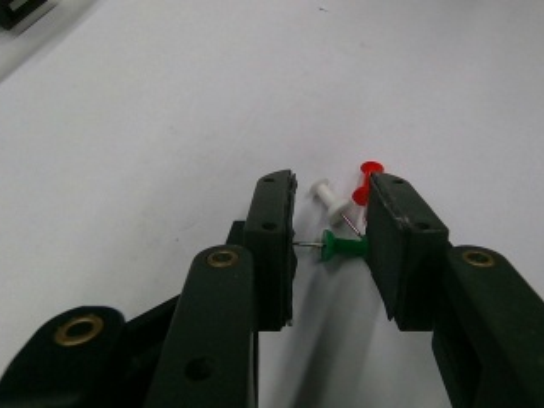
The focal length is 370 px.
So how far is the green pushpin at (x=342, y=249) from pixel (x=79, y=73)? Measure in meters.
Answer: 0.120 metres
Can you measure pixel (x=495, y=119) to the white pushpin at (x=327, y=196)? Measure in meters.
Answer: 0.076 metres
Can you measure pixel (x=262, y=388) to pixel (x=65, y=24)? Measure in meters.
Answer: 0.162 metres
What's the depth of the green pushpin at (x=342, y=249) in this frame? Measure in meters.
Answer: 0.107 metres
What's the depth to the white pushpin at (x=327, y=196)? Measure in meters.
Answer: 0.116 metres
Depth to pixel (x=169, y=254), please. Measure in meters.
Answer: 0.112 metres
